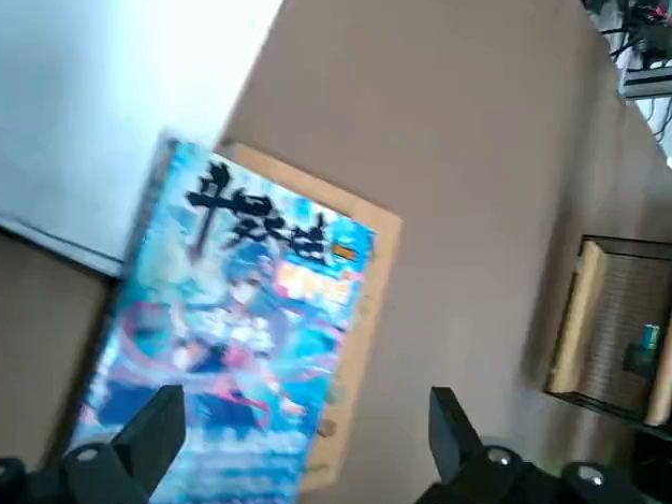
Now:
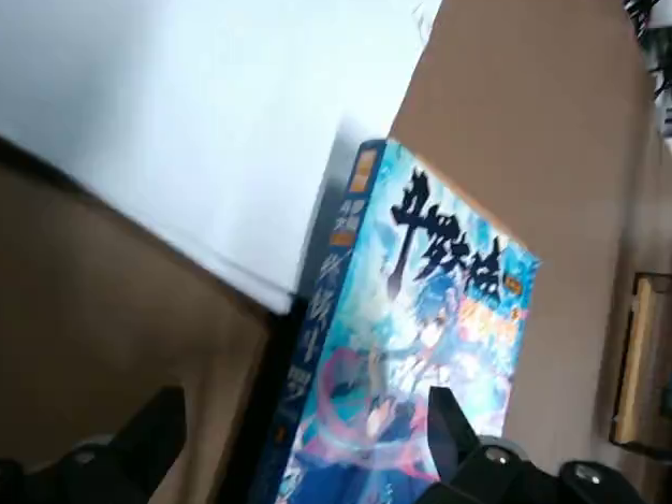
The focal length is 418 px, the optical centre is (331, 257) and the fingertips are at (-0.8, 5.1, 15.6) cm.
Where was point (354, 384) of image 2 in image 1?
[157, 329]
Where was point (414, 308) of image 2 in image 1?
[221, 272]
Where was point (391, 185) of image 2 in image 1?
[183, 175]
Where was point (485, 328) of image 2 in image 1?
[309, 287]
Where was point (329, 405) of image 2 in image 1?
[131, 343]
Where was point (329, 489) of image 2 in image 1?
[137, 404]
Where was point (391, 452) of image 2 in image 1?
[204, 381]
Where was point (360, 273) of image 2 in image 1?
[155, 245]
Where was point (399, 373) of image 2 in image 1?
[208, 322]
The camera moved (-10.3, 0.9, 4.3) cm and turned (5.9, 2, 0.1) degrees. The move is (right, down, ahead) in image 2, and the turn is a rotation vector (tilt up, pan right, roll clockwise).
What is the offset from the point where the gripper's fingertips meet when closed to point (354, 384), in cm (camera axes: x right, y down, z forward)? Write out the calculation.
In image 1: (157, 329)
Lens distortion: small
With the camera's turn undone = (157, 329) rotated by (-5.9, -2, -0.1) degrees = (135, 376)
Parallax in x = 135 - 354 = -219 px
Pixels from centre = 135 - 331 = -196 px
Depth = (focal length · move right - pixels from centre · move ahead) / parallax = (418 · (-10.3) - (-196) · 4.3) / (-219) = (-4305.4 - (-842.8)) / (-219) = -3462.6 / (-219) = 15.8 cm
Right of the camera = (x - centre x) · depth / focal length = (354 - 331) · 15.8 / 418 = 0.9 cm
Down from the camera = (y - centre y) · depth / focal length = (384 - 257) · 15.8 / 418 = 4.8 cm
Offset = (right, down, depth) - fingertips = (0.9, 4.8, 15.8) - (-0.8, 5.1, 15.6) = (1.7, -0.3, 0.2) cm
Would closing now pinch that exact spot? yes
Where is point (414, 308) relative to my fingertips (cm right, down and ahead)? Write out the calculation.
In image 1: (221, 272)
Lens distortion: small
With the camera's turn undone = (221, 272) rotated by (-5.9, -2, -0.1) degrees = (204, 316)
Parallax in x = 204 - 414 = -210 px
Pixels from centre = 204 - 331 = -127 px
Depth = (focal length · move right - pixels from centre · move ahead) / parallax = (418 · (-10.3) - (-127) · 4.3) / (-210) = (-4305.4 - (-546.1)) / (-210) = -3759.3 / (-210) = 17.9 cm
Right of the camera = (x - centre x) · depth / focal length = (414 - 331) · 17.9 / 418 = 3.6 cm
Down from the camera = (y - centre y) · depth / focal length = (308 - 257) · 17.9 / 418 = 2.2 cm
Offset = (right, down, depth) - fingertips = (3.6, 2.2, 17.9) - (-0.8, 5.1, 15.6) = (4.4, -2.9, 2.3) cm
Would closing now pinch that exact spot? no
